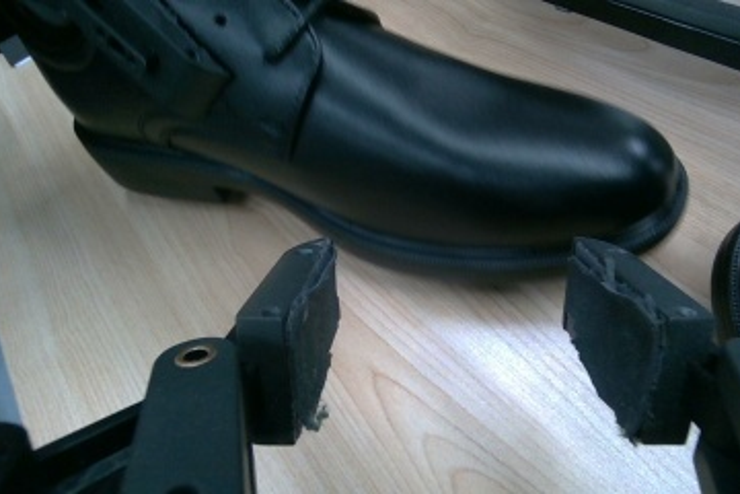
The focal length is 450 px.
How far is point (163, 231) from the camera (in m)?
0.24
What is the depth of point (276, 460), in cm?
16.6
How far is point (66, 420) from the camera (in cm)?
19.2
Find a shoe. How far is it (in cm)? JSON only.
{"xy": [451, 165], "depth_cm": 15.7}
